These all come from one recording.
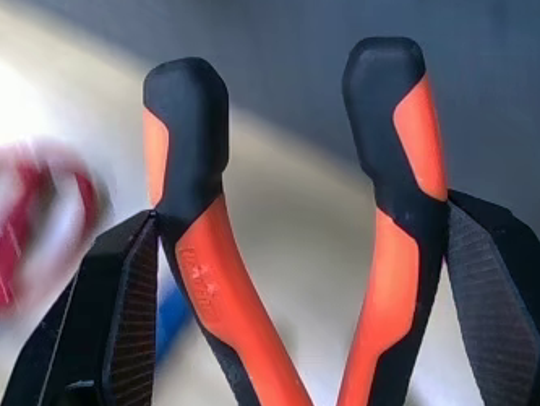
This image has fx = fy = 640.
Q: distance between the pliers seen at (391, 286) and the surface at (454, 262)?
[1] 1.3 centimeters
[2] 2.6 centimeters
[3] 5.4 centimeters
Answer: 1
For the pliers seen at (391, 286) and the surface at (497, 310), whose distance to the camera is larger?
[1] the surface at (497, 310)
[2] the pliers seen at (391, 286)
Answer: 2
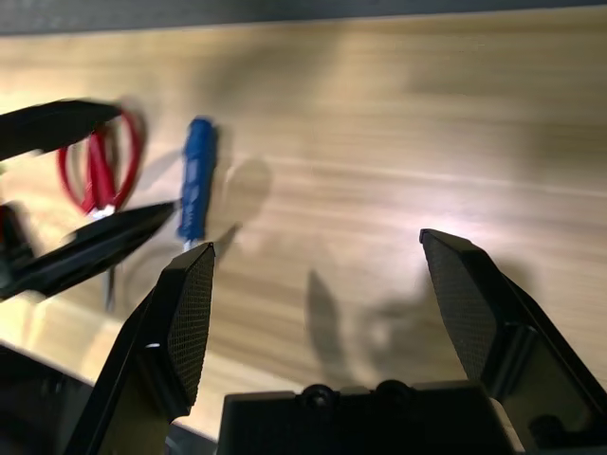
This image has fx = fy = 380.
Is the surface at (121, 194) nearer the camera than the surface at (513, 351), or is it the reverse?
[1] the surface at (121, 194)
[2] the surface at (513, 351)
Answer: 2
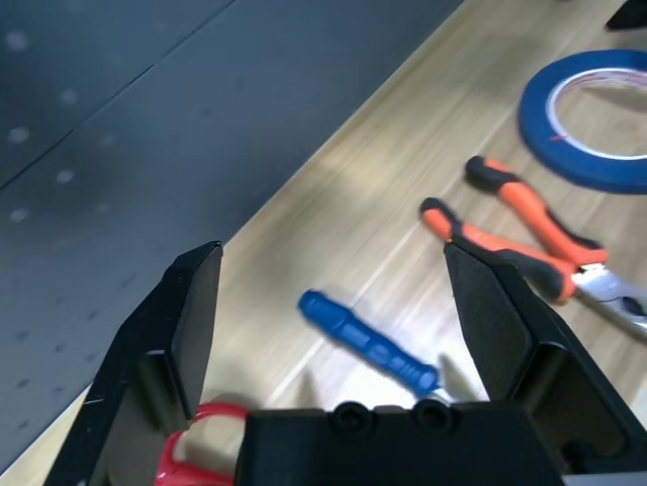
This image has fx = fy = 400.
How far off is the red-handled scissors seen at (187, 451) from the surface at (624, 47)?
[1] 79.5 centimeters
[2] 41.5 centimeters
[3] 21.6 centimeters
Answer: 2
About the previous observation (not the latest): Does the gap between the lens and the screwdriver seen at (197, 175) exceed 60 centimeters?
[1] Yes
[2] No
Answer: 2
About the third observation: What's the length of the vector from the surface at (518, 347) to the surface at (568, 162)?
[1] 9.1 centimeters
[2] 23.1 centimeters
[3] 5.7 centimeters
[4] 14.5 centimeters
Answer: 2
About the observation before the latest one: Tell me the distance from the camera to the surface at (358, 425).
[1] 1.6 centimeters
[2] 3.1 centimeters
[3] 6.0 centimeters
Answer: 3
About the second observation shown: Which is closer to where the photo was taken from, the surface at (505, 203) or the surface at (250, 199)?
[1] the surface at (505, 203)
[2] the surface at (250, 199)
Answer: 1
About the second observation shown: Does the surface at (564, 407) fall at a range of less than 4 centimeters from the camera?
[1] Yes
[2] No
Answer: 2
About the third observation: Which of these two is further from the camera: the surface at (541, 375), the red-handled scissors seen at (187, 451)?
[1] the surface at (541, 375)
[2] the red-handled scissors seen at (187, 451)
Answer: 2
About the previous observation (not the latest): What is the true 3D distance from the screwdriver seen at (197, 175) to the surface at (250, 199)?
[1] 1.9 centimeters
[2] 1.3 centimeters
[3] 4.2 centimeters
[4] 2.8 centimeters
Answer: 3
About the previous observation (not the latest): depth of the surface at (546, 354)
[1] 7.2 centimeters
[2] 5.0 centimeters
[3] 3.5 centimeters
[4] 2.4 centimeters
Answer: 1
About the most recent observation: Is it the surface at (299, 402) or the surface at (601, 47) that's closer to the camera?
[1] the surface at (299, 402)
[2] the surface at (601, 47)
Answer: 1
